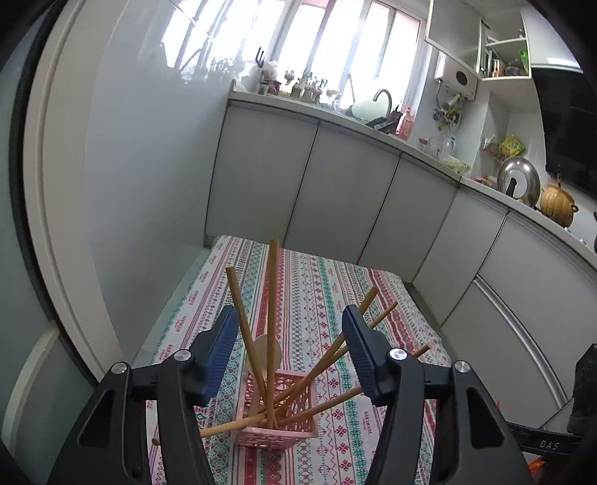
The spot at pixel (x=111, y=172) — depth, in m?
About 0.308 m
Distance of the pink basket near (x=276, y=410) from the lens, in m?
About 0.208 m
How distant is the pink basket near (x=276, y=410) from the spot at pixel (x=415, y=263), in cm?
About 123.6 cm
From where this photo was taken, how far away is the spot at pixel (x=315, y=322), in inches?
About 17.7 in
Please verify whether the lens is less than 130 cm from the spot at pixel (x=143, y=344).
Yes
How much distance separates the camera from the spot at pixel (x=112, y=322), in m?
About 0.400 m
